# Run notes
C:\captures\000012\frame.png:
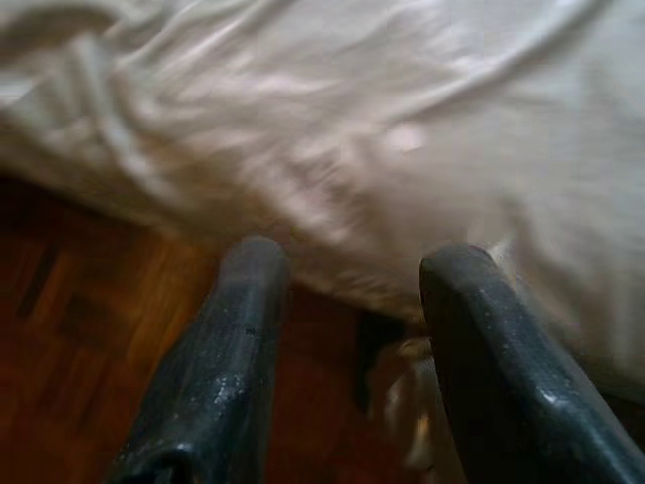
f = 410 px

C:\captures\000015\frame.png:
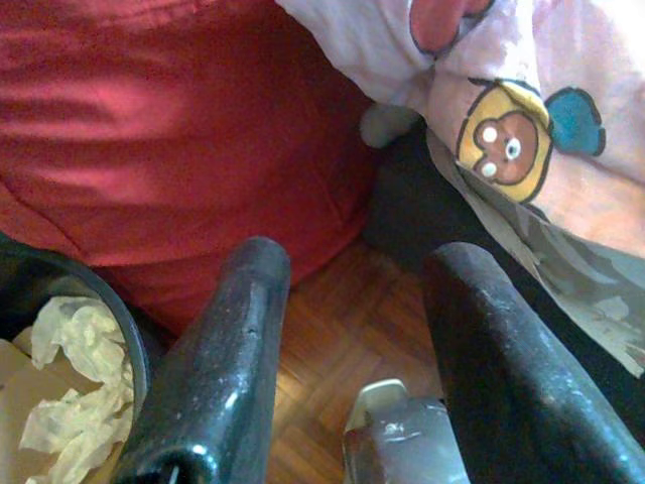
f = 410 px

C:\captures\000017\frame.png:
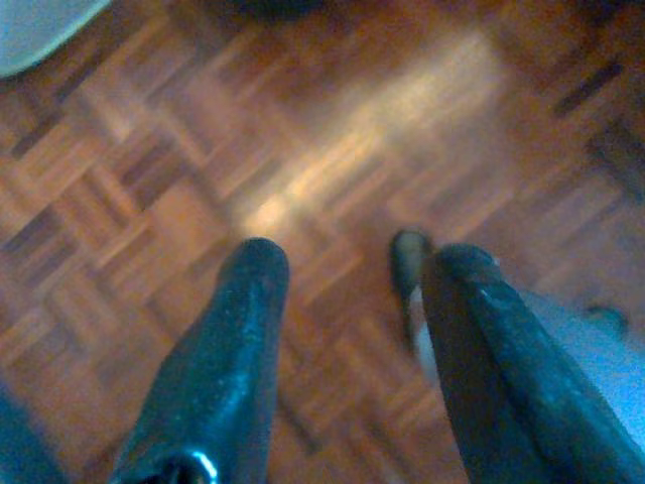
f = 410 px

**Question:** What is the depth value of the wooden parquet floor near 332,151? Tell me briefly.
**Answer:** Maybe 65.4 centimeters.

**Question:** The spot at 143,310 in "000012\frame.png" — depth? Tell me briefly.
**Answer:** Depth: 75.5 centimeters.

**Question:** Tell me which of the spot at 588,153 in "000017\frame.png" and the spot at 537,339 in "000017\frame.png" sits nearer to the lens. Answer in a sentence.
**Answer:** That's the spot at 537,339 in "000017\frame.png".

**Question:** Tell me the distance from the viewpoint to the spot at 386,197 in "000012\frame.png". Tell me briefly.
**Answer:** 26.9 centimeters from the camera.

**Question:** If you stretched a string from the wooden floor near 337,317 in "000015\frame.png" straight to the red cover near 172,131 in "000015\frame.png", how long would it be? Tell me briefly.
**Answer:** Around 38.8 centimeters.

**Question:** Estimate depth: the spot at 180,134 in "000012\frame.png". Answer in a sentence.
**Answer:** I'd estimate 27.6 centimeters.

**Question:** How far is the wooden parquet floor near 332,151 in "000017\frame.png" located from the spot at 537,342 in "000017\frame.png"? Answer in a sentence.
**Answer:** I'd say 61.4 centimeters.

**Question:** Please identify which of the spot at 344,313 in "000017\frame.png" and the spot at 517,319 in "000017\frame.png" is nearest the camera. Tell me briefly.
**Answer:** The spot at 517,319 in "000017\frame.png", it seems.

